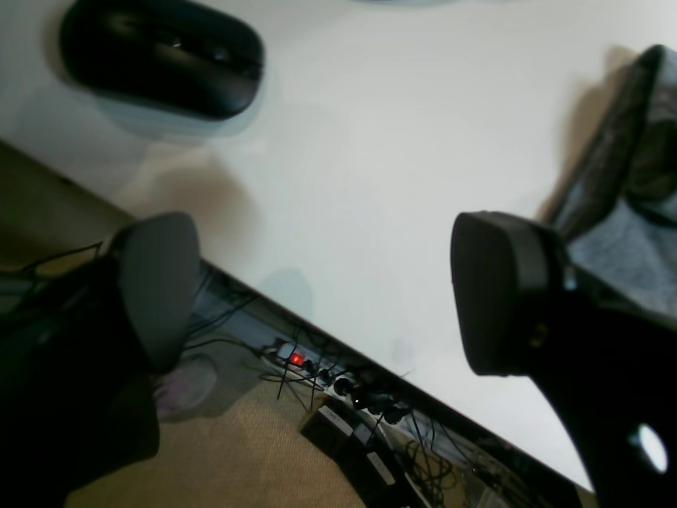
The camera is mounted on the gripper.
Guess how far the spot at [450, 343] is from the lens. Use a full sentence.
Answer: From where the picture was taken, the spot at [450, 343] is about 21 cm away.
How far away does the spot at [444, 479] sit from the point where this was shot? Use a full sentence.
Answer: The estimated depth of the spot at [444, 479] from the camera is 92 cm.
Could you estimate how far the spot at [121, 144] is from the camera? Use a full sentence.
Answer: The distance from the camera to the spot at [121, 144] is 23 cm.
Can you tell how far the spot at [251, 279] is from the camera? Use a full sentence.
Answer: Measured from the camera, the spot at [251, 279] is 22 cm away.
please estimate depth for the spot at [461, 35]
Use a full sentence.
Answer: The z-distance from the camera to the spot at [461, 35] is 24 cm.
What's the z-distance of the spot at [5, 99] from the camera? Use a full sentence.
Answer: From the look of it, the spot at [5, 99] is 24 cm from the camera.
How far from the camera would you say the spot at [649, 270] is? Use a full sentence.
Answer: Seen from the camera, the spot at [649, 270] lies at a depth of 21 cm.
